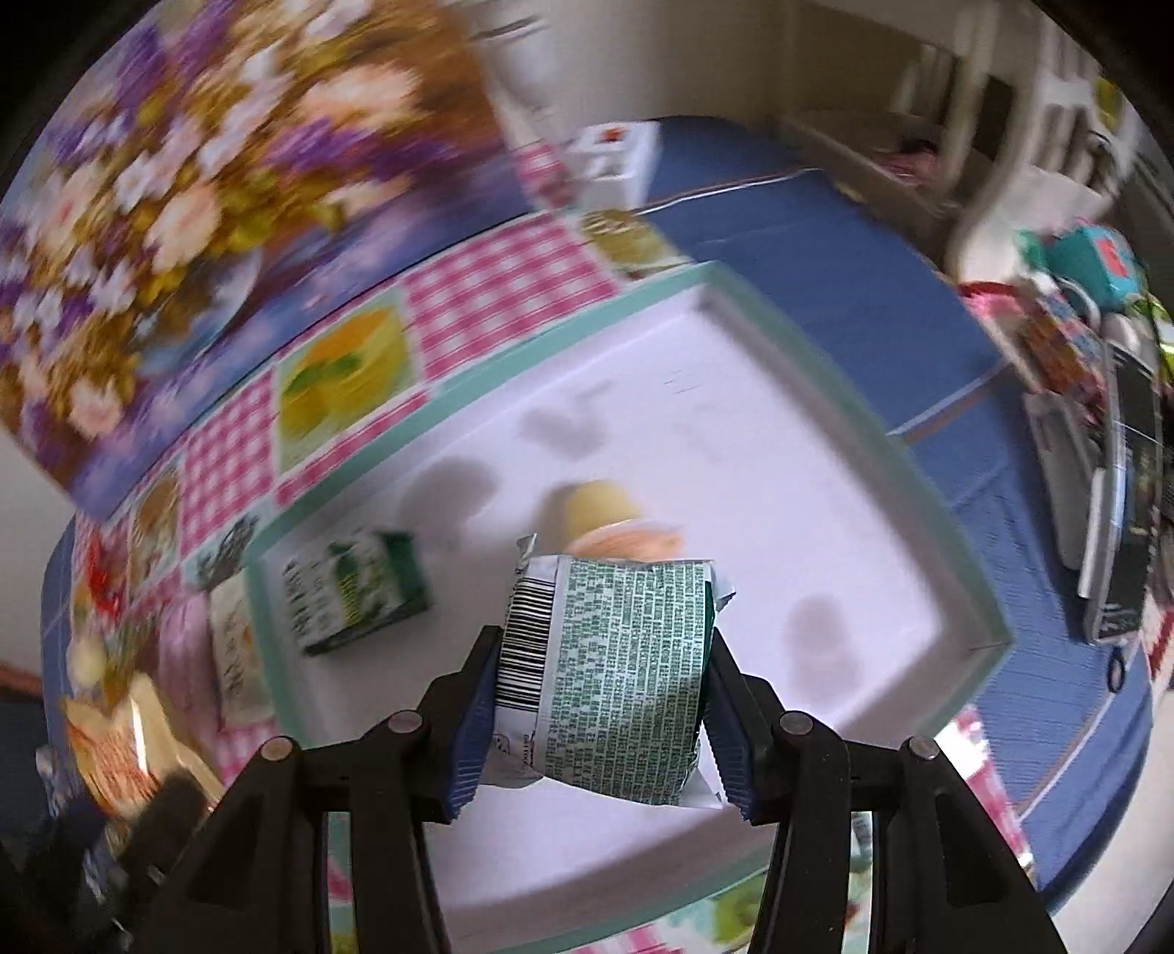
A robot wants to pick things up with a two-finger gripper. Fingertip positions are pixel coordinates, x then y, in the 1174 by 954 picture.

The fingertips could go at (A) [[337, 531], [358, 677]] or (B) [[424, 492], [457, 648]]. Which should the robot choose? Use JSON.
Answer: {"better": "A", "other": "slips"}

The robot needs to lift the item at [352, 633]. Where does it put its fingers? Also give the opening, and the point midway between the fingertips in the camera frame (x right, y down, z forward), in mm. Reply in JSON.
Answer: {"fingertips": [[351, 517], [378, 679]], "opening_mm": 82, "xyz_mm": [-109, 36, 190]}

